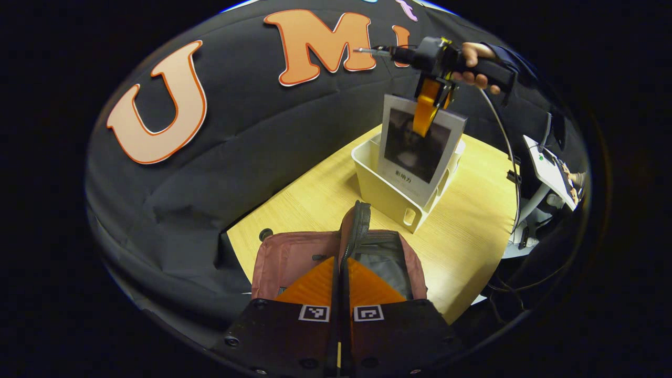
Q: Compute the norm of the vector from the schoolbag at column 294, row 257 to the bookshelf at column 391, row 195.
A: 0.286 m
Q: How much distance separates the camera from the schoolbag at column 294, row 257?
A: 0.349 m
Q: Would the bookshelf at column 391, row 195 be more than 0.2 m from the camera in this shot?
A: yes
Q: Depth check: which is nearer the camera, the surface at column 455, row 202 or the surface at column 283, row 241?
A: the surface at column 283, row 241
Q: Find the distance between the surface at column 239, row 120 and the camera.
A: 0.325 m
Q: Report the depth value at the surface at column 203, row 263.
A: 0.367 m
